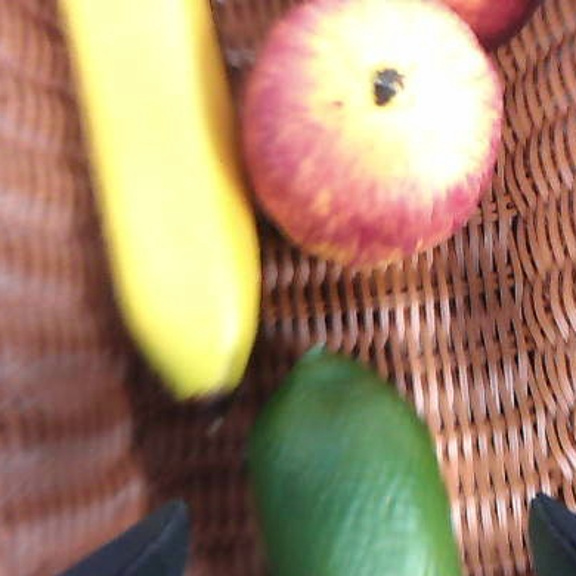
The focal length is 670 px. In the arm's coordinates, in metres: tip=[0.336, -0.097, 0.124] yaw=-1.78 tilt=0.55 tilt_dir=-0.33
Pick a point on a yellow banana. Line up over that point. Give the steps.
Yellow banana: pixel (158, 111)
Spot straight below the gripper: (354, 508)
Error right in the image ≈ -0.053 m
Error up in the image ≈ 0.103 m
Image right, in the arm's axes = (cos(yaw), sin(yaw)) = (cos(-1.78), sin(-1.78)) = (-0.208, -0.978)
Image up, in the arm's axes = (-sin(yaw), cos(yaw)) = (0.978, -0.208)
Move = error right · image right + error up · image up = -0.053 · (-0.208, -0.978) + 0.103 · (0.978, -0.208) = (0.112, 0.030) m
Goal = tip + move = (0.336, -0.097) + (0.112, 0.030) = (0.448, -0.067) m
Distance to move = √(0.112² + 0.030²) = 0.116 m
Already lined up (within 0.02 m)? 0.116 ≥ 0.02, so no
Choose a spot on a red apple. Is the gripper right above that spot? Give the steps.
Red apple: pixel (371, 111)
Spot straight below the gripper: (354, 508)
Error right in the image ≈ 0.003 m
Error up in the image ≈ 0.094 m
Image right, in the arm's axes = (cos(yaw), sin(yaw)) = (cos(-1.78), sin(-1.78)) = (-0.208, -0.978)
Image up, in the arm's axes = (-sin(yaw), cos(yaw)) = (0.978, -0.208)
Move = error right · image right + error up · image up = 0.003 · (-0.208, -0.978) + 0.094 · (0.978, -0.208) = (0.091, -0.022) m
Goal = tip + move = (0.336, -0.097) + (0.091, -0.022) = (0.427, -0.119) m
Distance to move = √(0.091² + (-0.022)²) = 0.094 m
Lined up (within 0.02 m)? 0.094 ≥ 0.02, so no
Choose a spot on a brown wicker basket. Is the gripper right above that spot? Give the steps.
Brown wicker basket: pixel (559, 340)
Spot straight below the gripper: (354, 508)
Error right in the image ≈ 0.068 m
Error up in the image ≈ 0.051 m
Image right, in the arm's axes = (cos(yaw), sin(yaw)) = (cos(-1.78), sin(-1.78)) = (-0.208, -0.978)
Image up, in the arm's axes = (-sin(yaw), cos(yaw)) = (0.978, -0.208)
Move = error right · image right + error up · image up = 0.068 · (-0.208, -0.978) + 0.051 · (0.978, -0.208) = (0.036, -0.077) m
Goal = tip + move = (0.336, -0.097) + (0.036, -0.077) = (0.372, -0.174) m
Distance to move = √(0.036² + (-0.077)²) = 0.085 m
Lined up (within 0.02 m)? 0.085 ≥ 0.02, so no
